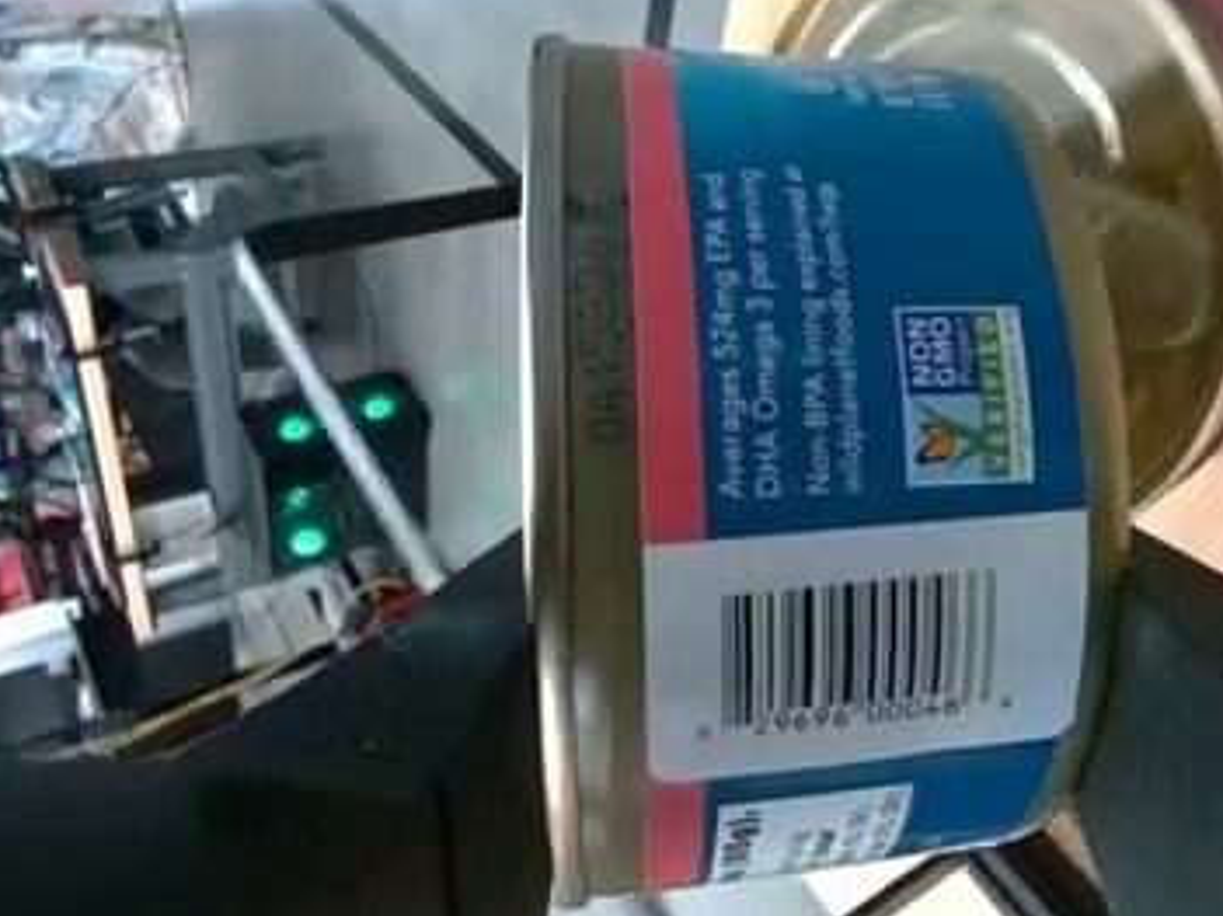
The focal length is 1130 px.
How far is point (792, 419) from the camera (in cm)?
8.2
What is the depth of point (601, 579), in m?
0.08
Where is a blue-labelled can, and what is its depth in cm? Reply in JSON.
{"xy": [817, 485], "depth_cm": 8.2}
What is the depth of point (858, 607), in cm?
8.3
